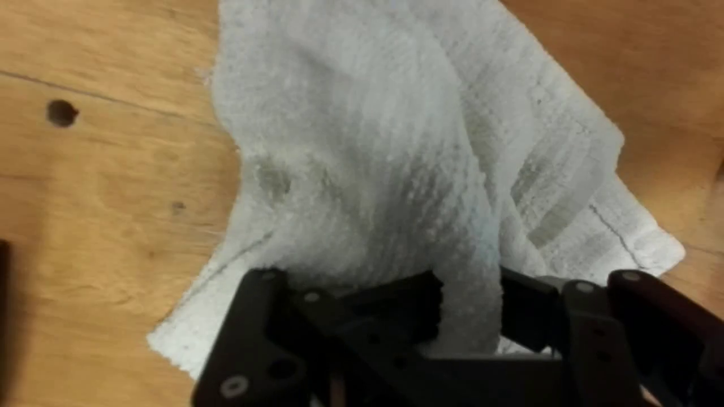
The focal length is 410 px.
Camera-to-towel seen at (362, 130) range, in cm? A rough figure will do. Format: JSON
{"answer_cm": 13}
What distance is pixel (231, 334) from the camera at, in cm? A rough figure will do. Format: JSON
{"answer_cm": 10}
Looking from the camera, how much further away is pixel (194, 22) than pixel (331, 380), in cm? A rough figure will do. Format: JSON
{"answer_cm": 5}
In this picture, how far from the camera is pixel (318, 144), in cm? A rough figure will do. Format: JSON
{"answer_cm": 14}
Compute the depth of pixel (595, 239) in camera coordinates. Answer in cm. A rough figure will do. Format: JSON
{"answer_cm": 16}
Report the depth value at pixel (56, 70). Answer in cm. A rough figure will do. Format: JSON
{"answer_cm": 14}
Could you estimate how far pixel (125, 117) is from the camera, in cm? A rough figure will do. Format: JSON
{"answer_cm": 15}
